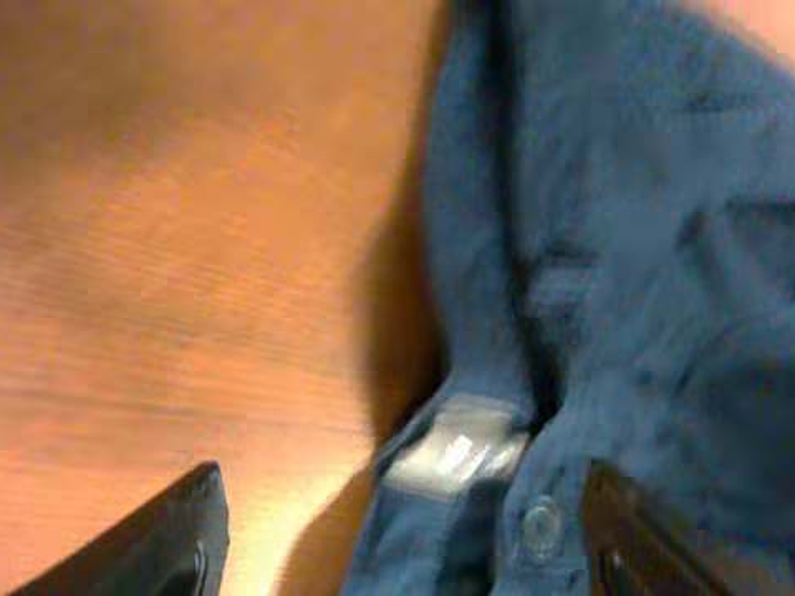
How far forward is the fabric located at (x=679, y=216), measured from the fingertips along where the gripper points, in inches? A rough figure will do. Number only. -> 6
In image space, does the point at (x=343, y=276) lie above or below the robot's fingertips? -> above
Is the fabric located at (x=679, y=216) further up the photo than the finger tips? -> yes
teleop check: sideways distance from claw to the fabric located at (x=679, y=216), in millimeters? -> 120 to the right
